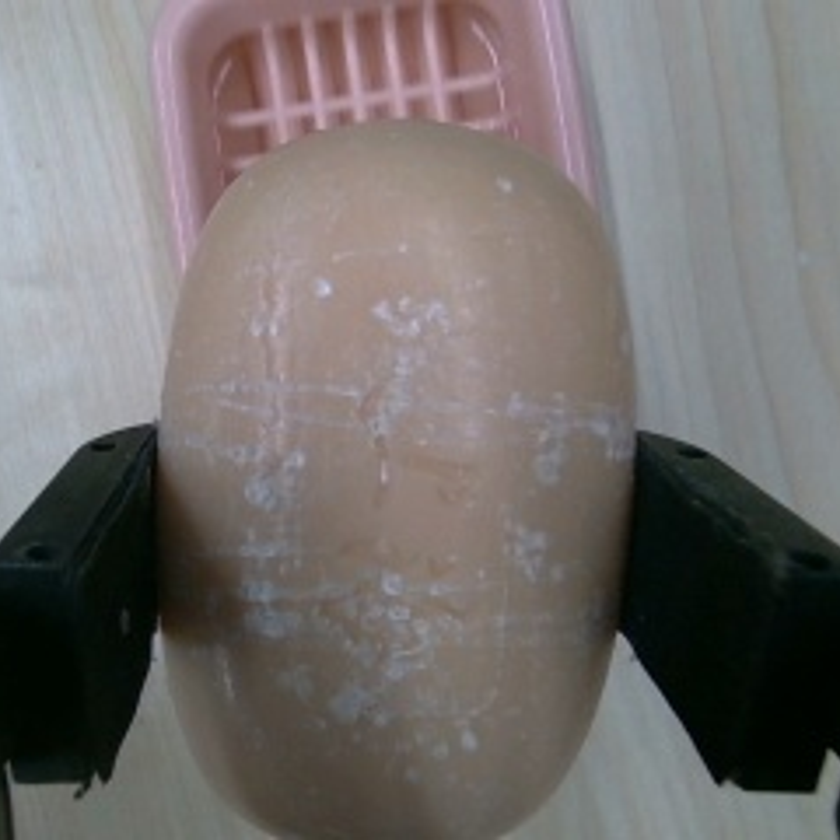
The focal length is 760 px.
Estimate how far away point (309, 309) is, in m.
0.077
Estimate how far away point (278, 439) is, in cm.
7.8
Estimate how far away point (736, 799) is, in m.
0.186
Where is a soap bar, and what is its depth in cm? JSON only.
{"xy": [400, 407], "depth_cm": 7.6}
